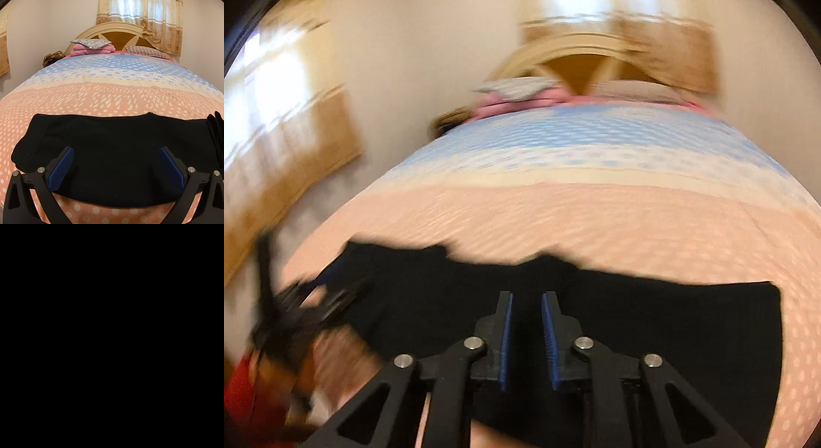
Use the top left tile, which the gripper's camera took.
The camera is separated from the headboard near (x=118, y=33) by 1.360 m.
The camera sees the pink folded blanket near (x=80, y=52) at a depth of 1.139 m.
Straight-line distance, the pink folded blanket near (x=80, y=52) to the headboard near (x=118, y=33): 0.759 m.
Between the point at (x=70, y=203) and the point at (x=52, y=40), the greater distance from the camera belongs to the point at (x=52, y=40).
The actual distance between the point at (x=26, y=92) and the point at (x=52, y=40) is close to 1.746 m.
